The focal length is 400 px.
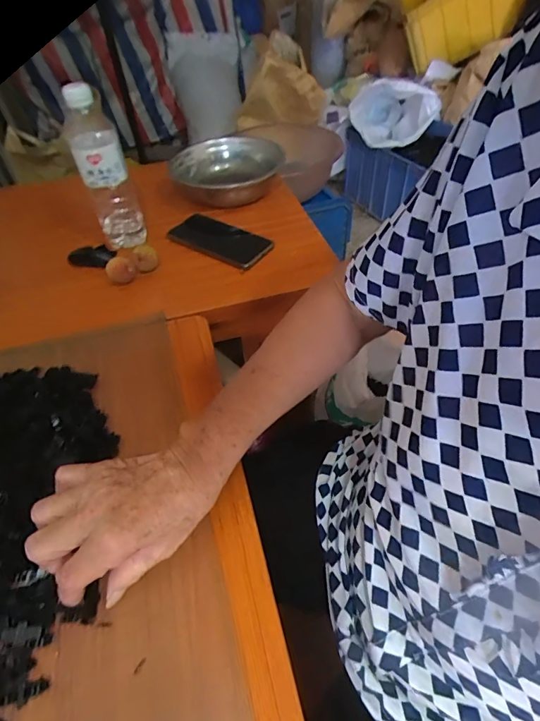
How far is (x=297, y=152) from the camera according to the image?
120.7 cm

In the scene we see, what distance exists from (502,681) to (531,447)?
0.150 meters

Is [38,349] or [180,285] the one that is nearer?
[38,349]

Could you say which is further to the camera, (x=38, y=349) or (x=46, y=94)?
(x=46, y=94)

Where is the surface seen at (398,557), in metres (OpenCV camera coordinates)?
(0.093, 0.142, 0.286)

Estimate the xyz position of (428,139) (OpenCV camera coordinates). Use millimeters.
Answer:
(741, -1034, 1857)

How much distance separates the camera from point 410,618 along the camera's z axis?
285 mm

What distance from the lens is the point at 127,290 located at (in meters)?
0.543

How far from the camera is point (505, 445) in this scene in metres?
0.206

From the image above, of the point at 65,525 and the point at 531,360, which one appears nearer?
the point at 531,360

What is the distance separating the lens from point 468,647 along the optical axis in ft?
0.785

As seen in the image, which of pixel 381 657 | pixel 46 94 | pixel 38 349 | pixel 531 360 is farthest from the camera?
pixel 46 94

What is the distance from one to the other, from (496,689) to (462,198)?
0.941 feet

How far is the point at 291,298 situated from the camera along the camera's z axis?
0.551 metres

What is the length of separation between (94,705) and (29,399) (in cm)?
26.3

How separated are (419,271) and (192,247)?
16.86 inches

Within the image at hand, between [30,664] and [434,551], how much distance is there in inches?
11.41

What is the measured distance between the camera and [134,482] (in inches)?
11.29

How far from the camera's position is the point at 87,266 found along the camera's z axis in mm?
589

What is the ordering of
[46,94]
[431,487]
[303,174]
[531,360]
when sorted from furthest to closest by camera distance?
[46,94], [303,174], [431,487], [531,360]

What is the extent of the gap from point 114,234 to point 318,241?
1.020 ft

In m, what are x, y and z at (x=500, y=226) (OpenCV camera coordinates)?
(0.122, -0.071, 0.209)

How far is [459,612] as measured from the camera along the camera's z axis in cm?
24.3
